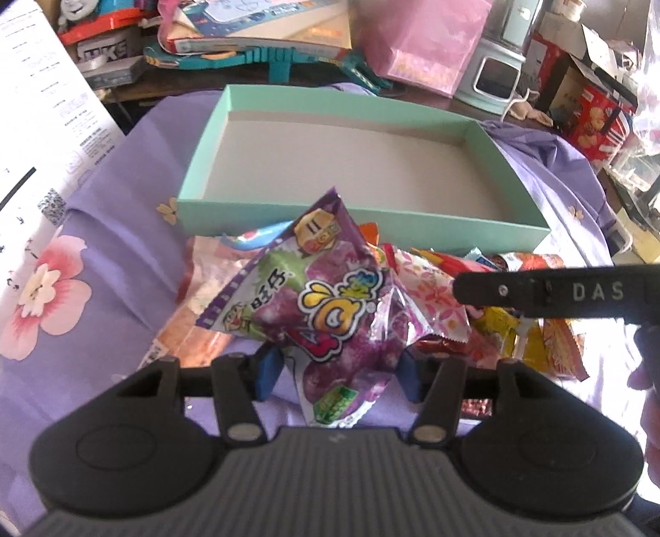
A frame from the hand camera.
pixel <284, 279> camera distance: 136mm
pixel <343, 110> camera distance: 407mm
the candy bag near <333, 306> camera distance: 128mm
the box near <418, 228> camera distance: 271mm
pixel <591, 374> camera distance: 245mm
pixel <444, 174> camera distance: 399mm
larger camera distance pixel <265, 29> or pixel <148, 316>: pixel <265, 29>
